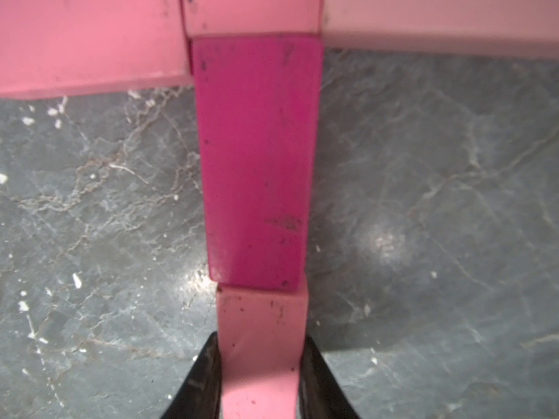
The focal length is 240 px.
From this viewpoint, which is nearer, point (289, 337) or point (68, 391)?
point (289, 337)

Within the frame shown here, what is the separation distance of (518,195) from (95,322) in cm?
16.3

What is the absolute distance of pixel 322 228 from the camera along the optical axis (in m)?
0.079

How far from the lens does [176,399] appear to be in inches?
2.39

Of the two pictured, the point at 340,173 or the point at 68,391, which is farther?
the point at 68,391

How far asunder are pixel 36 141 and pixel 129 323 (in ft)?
0.247

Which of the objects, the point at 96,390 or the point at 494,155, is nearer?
the point at 494,155

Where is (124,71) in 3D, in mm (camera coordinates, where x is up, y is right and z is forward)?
(30, -36, 52)

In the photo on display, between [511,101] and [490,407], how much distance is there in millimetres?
110

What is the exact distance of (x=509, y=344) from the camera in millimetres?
90

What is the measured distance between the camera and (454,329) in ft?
0.294

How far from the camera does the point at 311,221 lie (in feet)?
0.256

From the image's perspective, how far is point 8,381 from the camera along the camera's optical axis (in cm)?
12.2

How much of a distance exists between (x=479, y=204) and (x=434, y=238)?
0.048 feet

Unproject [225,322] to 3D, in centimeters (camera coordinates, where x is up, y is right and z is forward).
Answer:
(-3.5, -1.8, 7.6)

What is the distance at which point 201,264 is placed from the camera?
0.283 feet

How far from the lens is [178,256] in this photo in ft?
0.282

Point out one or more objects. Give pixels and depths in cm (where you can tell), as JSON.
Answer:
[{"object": "light pink stem brick", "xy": [261, 315], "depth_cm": 7.4}, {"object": "flat magenta brick", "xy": [255, 163]}]
